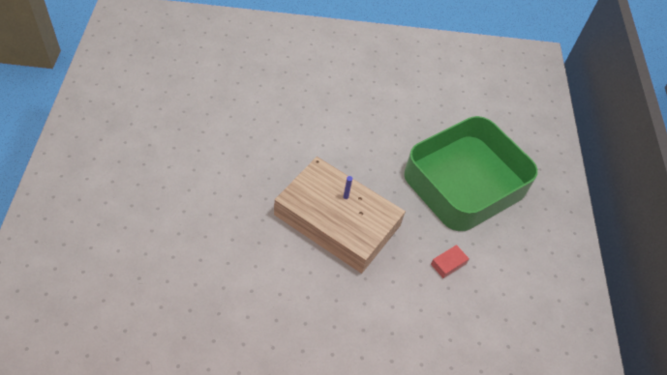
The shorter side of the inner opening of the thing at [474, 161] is 16.8 cm.
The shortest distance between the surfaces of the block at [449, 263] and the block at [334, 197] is 8.3 cm.
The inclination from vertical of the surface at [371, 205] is 90 deg.
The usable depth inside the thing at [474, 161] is 5.7 cm.
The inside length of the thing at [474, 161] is 18.9 cm.
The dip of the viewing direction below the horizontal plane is 54 deg.
